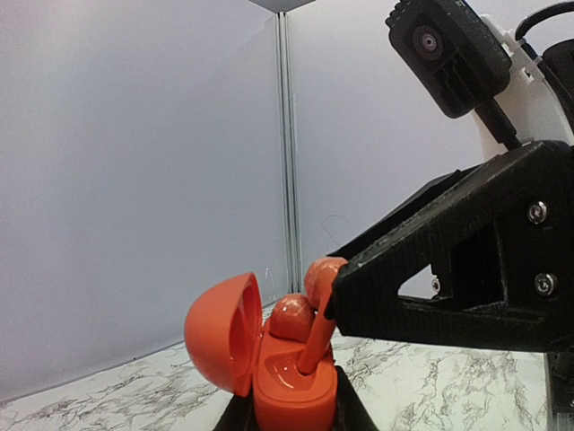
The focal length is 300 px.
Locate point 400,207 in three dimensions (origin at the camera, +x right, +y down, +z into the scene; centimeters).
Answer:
(3.9, -0.5, 10.6)

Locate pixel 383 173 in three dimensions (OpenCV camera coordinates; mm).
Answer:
(235, -123, 752)

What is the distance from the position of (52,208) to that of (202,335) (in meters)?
0.570

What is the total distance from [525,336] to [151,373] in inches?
23.64

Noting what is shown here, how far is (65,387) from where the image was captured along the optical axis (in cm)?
39.8

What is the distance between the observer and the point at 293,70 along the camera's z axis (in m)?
0.893

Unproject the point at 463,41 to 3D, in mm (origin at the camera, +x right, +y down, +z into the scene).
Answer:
(62, -65, 84)

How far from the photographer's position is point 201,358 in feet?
0.207

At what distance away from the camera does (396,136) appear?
0.714 metres

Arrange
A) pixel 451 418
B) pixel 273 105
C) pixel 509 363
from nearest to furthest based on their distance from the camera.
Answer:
pixel 451 418 → pixel 509 363 → pixel 273 105

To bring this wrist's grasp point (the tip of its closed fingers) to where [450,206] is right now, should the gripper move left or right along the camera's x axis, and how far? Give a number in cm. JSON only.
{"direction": "right", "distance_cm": 3.9}

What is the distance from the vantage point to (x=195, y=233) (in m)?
0.693

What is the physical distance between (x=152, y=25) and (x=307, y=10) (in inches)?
20.31

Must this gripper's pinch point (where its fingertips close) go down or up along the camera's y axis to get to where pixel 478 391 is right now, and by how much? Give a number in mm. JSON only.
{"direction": "down", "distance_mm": 217}

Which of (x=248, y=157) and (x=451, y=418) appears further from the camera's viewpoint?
(x=248, y=157)

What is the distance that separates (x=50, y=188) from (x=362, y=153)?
2.410 feet

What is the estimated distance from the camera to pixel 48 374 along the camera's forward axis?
0.406 m

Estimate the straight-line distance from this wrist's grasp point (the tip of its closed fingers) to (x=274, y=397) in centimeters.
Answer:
3.3

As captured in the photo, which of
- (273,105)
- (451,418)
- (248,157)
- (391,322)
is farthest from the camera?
(273,105)

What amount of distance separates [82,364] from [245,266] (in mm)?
491

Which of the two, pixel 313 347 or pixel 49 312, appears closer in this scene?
pixel 313 347

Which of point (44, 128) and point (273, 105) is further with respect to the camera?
point (273, 105)

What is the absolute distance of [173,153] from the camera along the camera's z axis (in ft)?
2.108

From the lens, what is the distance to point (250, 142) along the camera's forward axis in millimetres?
821

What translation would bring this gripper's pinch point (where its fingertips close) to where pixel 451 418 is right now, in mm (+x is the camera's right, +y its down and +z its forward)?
(225, 226, 233)

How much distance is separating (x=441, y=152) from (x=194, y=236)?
620 mm

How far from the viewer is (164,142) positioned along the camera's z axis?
62.1 centimetres
